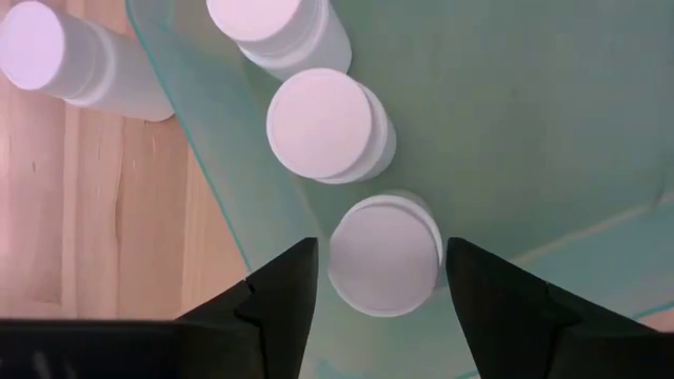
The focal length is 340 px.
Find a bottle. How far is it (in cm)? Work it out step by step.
Position in the image: (384, 254)
Opposite edges: (385, 194), (385, 317)
Size in pixels = 317 − 194 = 123 px
Real size ≈ 3.8 cm
Depth = focal length × real size ÷ size in pixels = 340 × 3.8 ÷ 123 = 10.5 cm
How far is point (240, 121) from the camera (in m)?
0.18
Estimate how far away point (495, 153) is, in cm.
16.1
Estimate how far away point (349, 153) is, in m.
0.10
